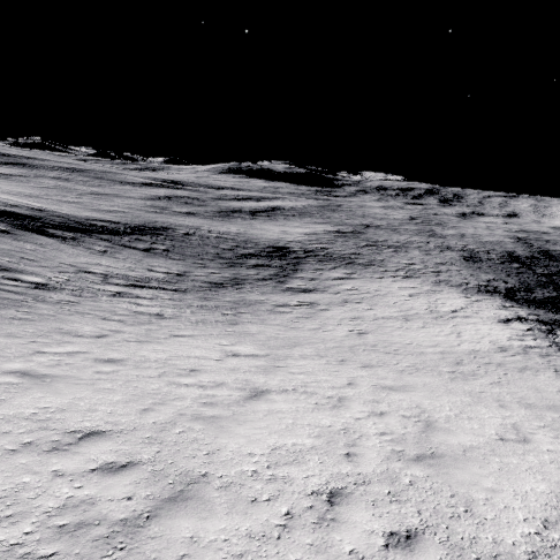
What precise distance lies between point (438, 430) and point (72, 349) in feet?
32.4

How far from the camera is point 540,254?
52178 millimetres

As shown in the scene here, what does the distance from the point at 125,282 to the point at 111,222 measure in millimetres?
18666

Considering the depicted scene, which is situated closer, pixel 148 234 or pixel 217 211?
pixel 148 234

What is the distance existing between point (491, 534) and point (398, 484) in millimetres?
1373

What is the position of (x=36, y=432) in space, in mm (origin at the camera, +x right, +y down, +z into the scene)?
(-3982, 2487, 6094)

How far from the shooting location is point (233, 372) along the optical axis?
10.8m

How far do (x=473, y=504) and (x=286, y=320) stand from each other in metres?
13.8

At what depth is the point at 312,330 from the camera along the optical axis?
18083 mm

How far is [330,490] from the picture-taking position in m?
5.66

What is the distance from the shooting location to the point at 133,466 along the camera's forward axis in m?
5.64

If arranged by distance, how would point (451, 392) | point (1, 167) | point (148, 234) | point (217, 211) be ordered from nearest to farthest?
point (451, 392) → point (148, 234) → point (217, 211) → point (1, 167)

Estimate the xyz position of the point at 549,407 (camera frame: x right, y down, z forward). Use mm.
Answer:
(7523, 3550, 10293)

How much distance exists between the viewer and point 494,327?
2026 cm

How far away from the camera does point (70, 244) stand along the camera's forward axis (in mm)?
26795

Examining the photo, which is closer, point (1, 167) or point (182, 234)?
point (182, 234)

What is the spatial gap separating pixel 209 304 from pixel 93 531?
1622 centimetres

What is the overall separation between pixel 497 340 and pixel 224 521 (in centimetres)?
1730

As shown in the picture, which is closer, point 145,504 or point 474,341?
point 145,504

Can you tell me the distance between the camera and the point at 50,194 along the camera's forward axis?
49256mm

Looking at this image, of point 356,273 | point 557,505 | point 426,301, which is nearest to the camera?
point 557,505

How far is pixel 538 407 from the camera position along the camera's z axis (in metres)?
10.2

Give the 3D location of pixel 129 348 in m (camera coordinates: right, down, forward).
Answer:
(-4.68, 2.12, 11.55)
